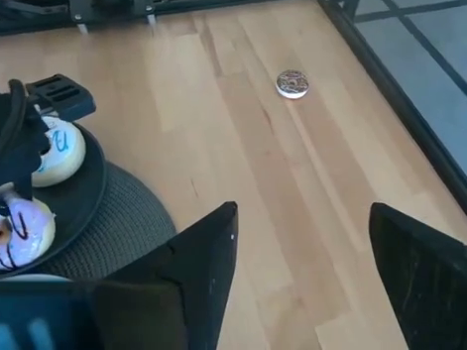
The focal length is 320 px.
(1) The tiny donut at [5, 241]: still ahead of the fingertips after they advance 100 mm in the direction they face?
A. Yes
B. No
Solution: A.
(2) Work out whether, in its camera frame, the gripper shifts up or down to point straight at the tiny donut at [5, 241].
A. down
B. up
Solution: A.
